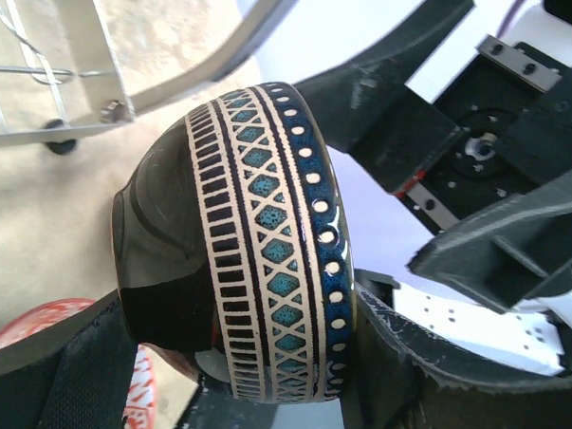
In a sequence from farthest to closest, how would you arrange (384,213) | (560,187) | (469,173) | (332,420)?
(384,213) > (332,420) > (469,173) > (560,187)

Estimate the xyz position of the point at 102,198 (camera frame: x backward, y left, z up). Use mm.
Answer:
(-301, 139, 12)

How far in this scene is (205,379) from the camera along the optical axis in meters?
0.114

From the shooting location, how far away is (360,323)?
10.3 centimetres

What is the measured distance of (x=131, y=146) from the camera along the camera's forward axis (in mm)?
340

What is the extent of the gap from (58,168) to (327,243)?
0.790ft

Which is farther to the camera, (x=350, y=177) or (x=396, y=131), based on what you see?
(x=350, y=177)

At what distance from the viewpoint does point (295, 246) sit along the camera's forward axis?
0.096 meters

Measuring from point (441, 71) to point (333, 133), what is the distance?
1.477ft

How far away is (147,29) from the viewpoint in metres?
0.386

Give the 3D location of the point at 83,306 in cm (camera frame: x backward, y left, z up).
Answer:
(-20.4, 10.5, -4.7)

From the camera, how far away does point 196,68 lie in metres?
0.215

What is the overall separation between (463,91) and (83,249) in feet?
0.851

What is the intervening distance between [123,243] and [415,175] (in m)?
0.161

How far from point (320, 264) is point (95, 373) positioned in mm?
57

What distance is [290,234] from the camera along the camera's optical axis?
9.6cm

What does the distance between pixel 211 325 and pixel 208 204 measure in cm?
3.0

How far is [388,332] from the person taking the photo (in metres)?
0.092

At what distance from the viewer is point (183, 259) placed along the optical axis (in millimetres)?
102

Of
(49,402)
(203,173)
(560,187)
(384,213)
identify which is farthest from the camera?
(384,213)

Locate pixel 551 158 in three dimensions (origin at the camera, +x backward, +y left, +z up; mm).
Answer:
(-184, -117, 25)

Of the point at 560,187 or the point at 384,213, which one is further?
the point at 384,213

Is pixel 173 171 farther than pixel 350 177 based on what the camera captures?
No
